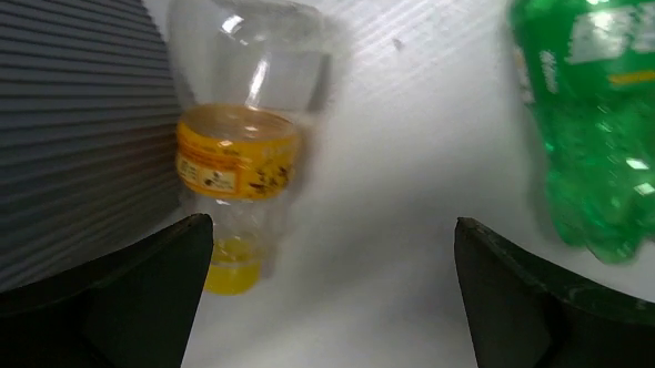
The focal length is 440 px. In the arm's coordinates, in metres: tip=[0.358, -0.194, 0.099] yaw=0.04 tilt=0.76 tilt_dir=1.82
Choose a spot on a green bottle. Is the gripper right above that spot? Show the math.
Green bottle: at (603, 16)
Spot straight below the gripper: (367, 185)
Offset right in the image ≈ 0.088 m
Offset up in the image ≈ 0.071 m
Image right, in the arm's axes = (cos(yaw), sin(yaw)) = (cos(0.04), sin(0.04)) = (0.999, 0.040)
Image up, in the arm's axes = (-sin(yaw), cos(yaw)) = (-0.040, 0.999)
Move = offset right × image right + offset up × image up = 0.088 × (0.999, 0.040) + 0.071 × (-0.040, 0.999) = (0.085, 0.074) m
New position = tip + move = (0.358, -0.194) + (0.085, 0.074) = (0.443, -0.120) m
Distance to move = √(0.085² + 0.074²) = 0.113 m
Lined up (within 0.02 m)? 0.113 ≥ 0.02, so no
